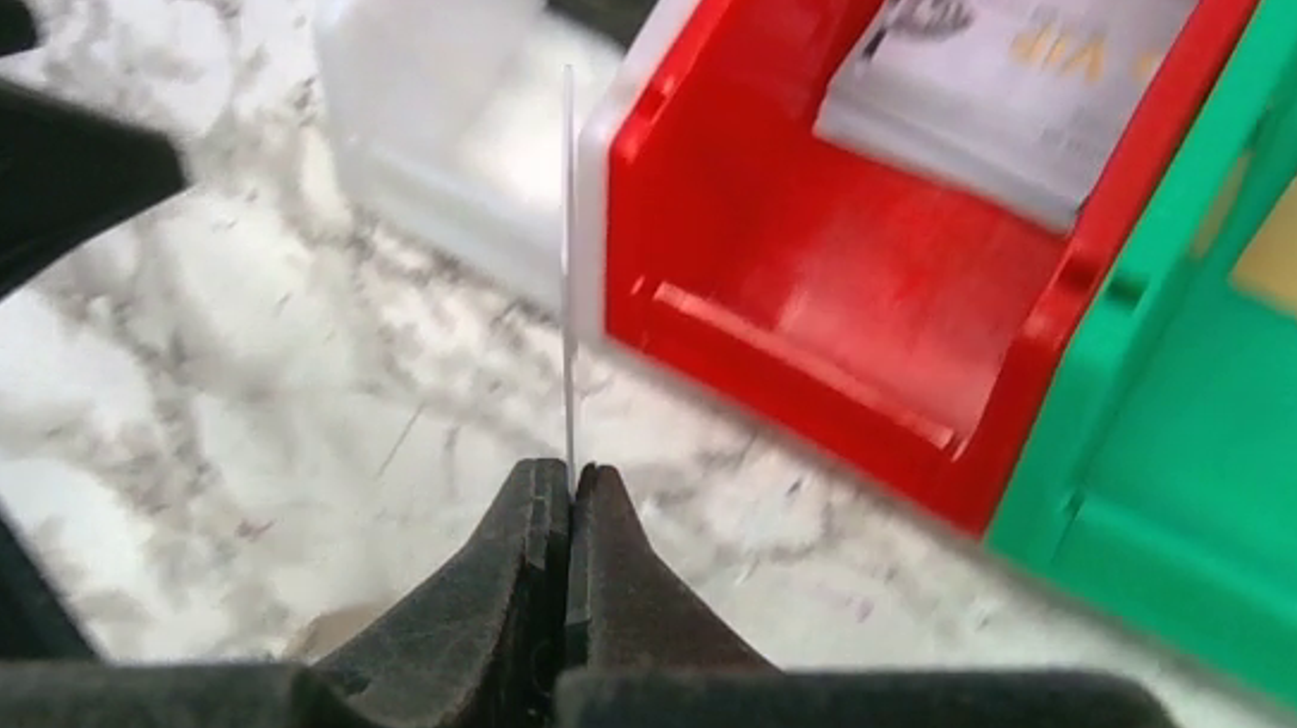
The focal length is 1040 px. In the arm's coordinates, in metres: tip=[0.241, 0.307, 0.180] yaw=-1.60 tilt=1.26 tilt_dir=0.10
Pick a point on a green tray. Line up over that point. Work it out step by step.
Green tray: at (1271, 497)
Spot straight below the gripper: (823, 610)
Offset right in the picture ≈ 0.115 m
Offset up in the picture ≈ 0.020 m
Picture right, in the arm's axes = (cos(yaw), sin(yaw)) = (cos(-1.60), sin(-1.60)) = (-0.029, -1.000)
Picture up, in the arm's axes = (-sin(yaw), cos(yaw)) = (1.000, -0.029)
Move = offset right × picture right + offset up × picture up = 0.115 × (-0.029, -1.000) + 0.020 × (1.000, -0.029) = (0.017, -0.116) m
New position = tip + move = (0.241, 0.307) + (0.017, -0.116) = (0.258, 0.191) m
Length of the move = √(0.017² + (-0.116)²) = 0.117 m
Lined up to begin with (within 0.02 m)? 0.117 ≥ 0.02, so no
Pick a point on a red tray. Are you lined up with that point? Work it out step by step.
Red tray: at (849, 294)
Spot straight below the gripper: (823, 610)
Offset right in the picture ≈ 0.017 m
Offset up in the picture ≈ 0.091 m
Picture right, in the arm's axes = (cos(yaw), sin(yaw)) = (cos(-1.60), sin(-1.60)) = (-0.029, -1.000)
Picture up, in the arm's axes = (-sin(yaw), cos(yaw)) = (1.000, -0.029)
Move = offset right × picture right + offset up × picture up = 0.017 × (-0.029, -1.000) + 0.091 × (1.000, -0.029) = (0.091, -0.020) m
New position = tip + move = (0.241, 0.307) + (0.091, -0.020) = (0.332, 0.287) m
Length of the move = √(0.091² + (-0.020)²) = 0.093 m
Lined up (within 0.02 m)? 0.093 ≥ 0.02, so no
